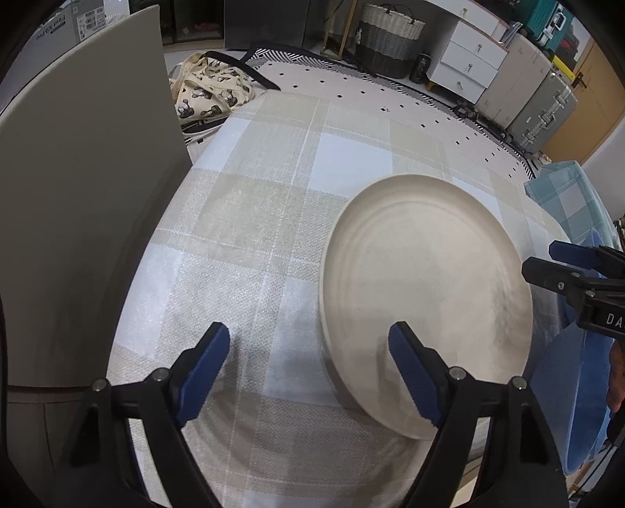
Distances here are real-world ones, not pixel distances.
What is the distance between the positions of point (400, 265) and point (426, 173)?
0.377 feet

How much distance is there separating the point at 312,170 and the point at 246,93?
2.515ft

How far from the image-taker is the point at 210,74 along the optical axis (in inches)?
24.53

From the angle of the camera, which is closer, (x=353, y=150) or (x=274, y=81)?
(x=353, y=150)

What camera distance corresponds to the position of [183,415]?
2.28 inches

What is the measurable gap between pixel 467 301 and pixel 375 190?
0.118 meters

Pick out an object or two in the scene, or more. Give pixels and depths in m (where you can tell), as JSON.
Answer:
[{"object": "plaid-clothed worktop", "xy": [242, 242], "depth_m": 0.158}, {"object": "grey panel", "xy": [86, 195]}, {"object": "round cream-coloured ceramic plate", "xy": [425, 308], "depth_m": 0.157}]

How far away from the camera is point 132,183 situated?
0.250m

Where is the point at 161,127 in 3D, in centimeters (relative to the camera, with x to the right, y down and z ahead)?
(-22.4, -19.8, 26.9)

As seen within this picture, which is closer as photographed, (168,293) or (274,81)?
(168,293)

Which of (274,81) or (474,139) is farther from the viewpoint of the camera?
(474,139)

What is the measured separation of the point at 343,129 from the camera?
8.59 inches

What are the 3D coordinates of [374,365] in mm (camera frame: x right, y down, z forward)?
(41, 68, 138)

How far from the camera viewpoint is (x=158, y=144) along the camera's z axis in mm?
280

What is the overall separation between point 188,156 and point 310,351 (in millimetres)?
425

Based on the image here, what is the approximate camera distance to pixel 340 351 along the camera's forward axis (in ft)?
0.432

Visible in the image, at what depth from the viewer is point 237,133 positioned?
197 millimetres

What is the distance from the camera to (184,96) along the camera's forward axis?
1.869ft
